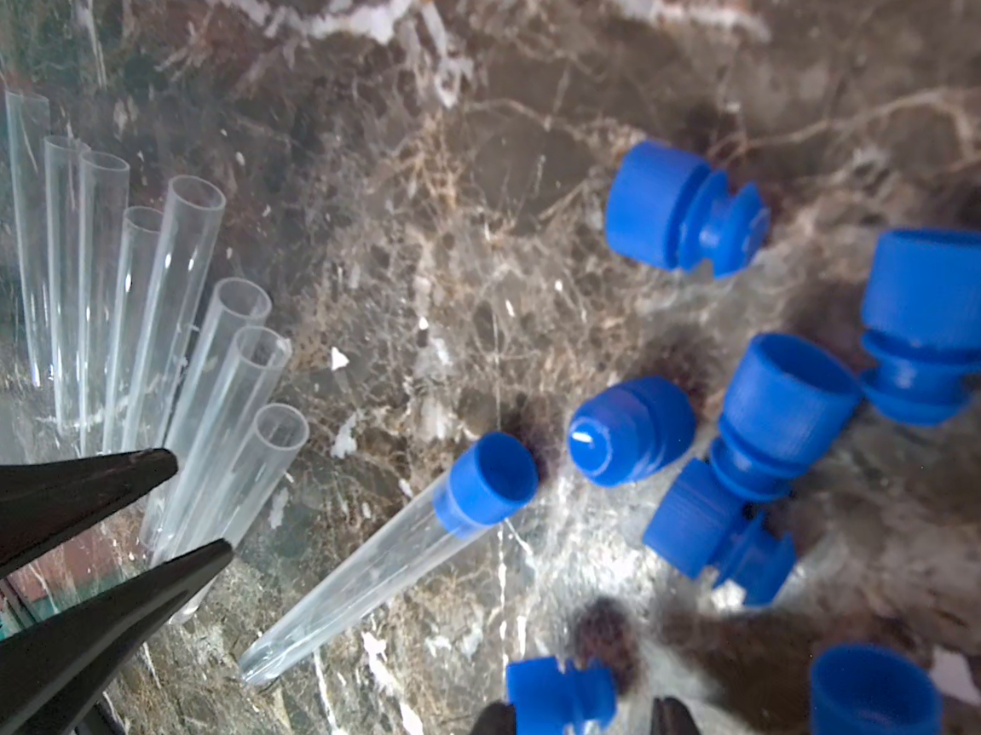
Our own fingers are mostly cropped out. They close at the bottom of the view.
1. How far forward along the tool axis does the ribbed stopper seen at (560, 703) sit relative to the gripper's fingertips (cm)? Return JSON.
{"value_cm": 1.1}
